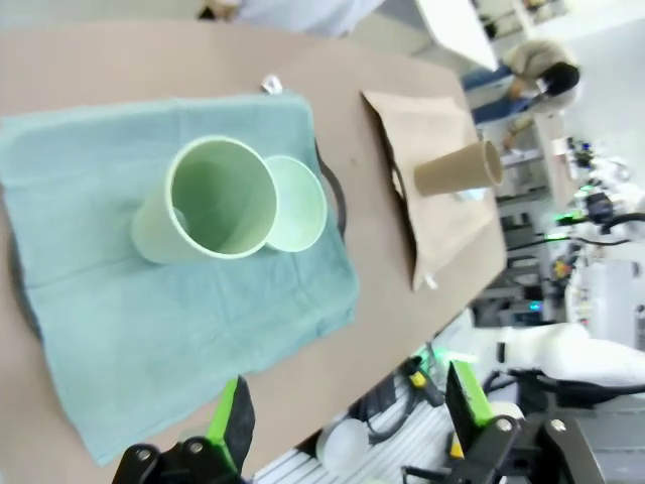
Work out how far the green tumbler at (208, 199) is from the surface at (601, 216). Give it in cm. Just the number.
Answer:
97.4
